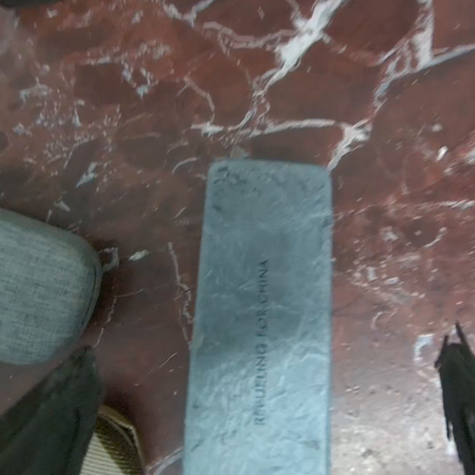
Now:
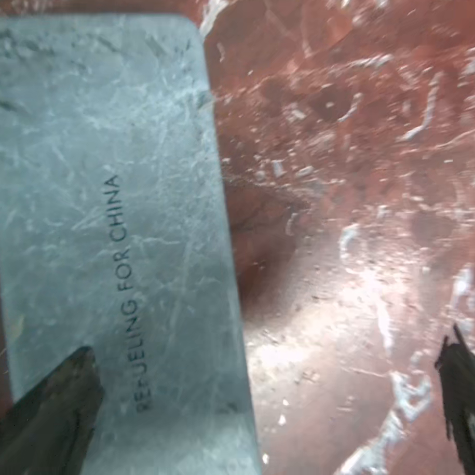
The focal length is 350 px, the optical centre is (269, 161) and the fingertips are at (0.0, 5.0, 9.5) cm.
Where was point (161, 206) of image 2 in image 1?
[290, 286]
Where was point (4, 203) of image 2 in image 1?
[207, 264]
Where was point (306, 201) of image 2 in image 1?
[390, 305]
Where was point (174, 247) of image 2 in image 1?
[294, 315]
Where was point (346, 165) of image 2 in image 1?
[427, 284]
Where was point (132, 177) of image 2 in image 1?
[276, 263]
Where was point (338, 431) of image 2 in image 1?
out of view
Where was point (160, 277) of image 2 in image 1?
[283, 333]
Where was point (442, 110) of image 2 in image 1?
out of view
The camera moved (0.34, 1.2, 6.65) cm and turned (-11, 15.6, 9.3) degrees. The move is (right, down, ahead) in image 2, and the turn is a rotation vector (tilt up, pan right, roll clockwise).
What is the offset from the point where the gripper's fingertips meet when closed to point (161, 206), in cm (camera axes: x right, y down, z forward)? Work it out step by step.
Match in image 1: (290, 286)
Lens distortion: small
Corrected for the turn = (290, 286) rotated by (11, -15.6, -9.3) degrees = (209, 218)
Parallax in x = 209 − 161 = 48 px
Pixels from centre = 209 − 269 = -60 px
Depth = (focal length × move right − pixels from centre × move ahead) ÷ parallax = (350 × 0.34 − (-60) × 6.65) ÷ 48 = (119 − (-399)) ÷ 48 = 518 ÷ 48 = 10.8 cm
Right of the camera = (x − centre x) × depth ÷ focal length = (161 − 269) × 10.8 ÷ 350 = -3.3 cm
Down from the camera = (y − centre y) × depth ÷ focal length = (206 − 161) × 10.8 ÷ 350 = 1.4 cm
From the fingertips = (right, down, depth) − fingertips = (-3.3, 1.4, 10.8) − (0.0, 5.0, 9.5) = (-3.3, -3.6, 1.3) cm
Is that point where the fingertips would close? no
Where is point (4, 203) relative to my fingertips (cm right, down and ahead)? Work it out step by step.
Match in image 1: (207, 264)
Lens distortion: small
Corrected for the turn = (207, 264) rotated by (11, -15.6, -9.3) degrees = (120, 216)
Parallax in x = 120 − 4 = 116 px
Pixels from centre = 120 − 269 = -149 px
Depth = (focal length × move right − pixels from centre × move ahead) ÷ parallax = (350 × 0.34 − (-149) × 6.65) ÷ 116 = (119 − (-990.85)) ÷ 116 = 1109.85 ÷ 116 = 9.6 cm
Right of the camera = (x − centre x) × depth ÷ focal length = (4 − 269) × 9.6 ÷ 350 = -7.3 cm
Down from the camera = (y − centre y) × depth ÷ focal length = (203 − 161) × 9.6 ÷ 350 = 1.2 cm
From the fingertips = (right, down, depth) − fingertips = (-7.3, 1.2, 9.6) − (0.0, 5.0, 9.5) = (-7.3, -3.8, 0.1) cm
Is that point where the fingertips would close? no
